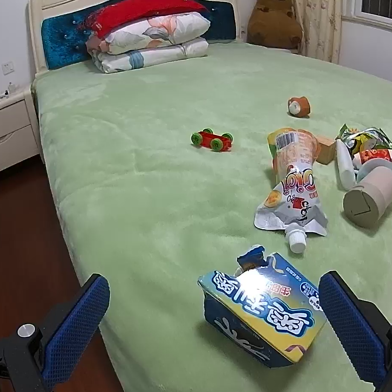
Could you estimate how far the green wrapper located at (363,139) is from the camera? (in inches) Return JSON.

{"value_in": 13.9}

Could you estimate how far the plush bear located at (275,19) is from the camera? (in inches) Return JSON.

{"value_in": 76.9}

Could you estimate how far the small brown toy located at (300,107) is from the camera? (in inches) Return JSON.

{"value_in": 21.3}

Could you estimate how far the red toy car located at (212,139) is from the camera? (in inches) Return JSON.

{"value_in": 16.1}

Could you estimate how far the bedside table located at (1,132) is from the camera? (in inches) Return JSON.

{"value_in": 47.4}

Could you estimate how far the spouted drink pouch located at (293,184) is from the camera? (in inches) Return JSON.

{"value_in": 10.1}

